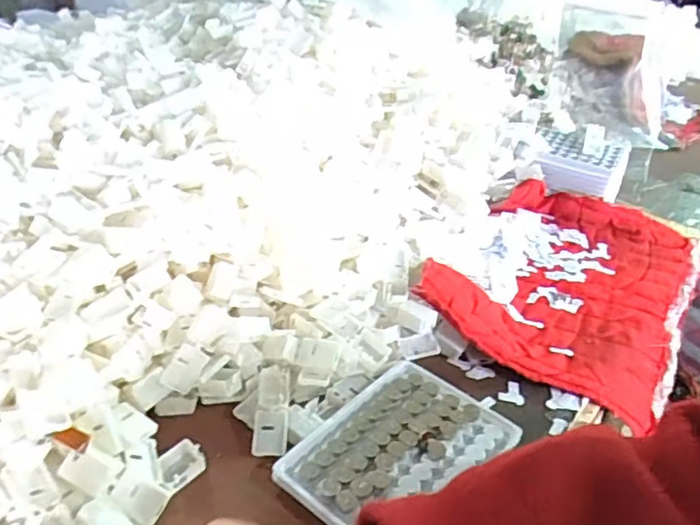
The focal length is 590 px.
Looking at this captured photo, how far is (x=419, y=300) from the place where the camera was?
1.415ft

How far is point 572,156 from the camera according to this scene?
651mm

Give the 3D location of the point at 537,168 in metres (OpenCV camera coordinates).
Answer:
(0.199, -0.100, 0.624)

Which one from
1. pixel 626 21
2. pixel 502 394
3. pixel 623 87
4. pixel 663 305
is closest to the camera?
pixel 502 394

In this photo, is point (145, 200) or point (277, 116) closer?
point (145, 200)

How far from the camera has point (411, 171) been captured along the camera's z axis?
1.972ft

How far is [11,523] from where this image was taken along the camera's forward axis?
10.86 inches

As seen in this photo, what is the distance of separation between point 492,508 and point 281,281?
232mm

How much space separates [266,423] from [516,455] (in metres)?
0.167

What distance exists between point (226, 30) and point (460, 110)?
10.82 inches

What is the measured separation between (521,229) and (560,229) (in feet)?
0.182

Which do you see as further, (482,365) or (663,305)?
(663,305)

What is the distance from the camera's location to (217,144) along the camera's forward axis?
490 millimetres

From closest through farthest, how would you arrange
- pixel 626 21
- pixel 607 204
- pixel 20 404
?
1. pixel 20 404
2. pixel 607 204
3. pixel 626 21

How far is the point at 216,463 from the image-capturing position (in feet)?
1.129

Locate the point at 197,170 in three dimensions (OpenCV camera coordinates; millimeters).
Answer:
(-118, -72, 457)

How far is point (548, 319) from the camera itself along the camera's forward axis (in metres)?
0.484

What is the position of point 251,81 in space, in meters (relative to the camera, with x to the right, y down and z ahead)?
(-0.095, -0.174, 0.565)

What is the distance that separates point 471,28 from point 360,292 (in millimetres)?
722

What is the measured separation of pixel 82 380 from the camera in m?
0.319

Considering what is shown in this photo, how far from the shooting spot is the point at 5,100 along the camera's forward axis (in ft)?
1.822

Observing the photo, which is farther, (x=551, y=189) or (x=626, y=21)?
(x=626, y=21)

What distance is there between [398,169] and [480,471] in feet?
1.253
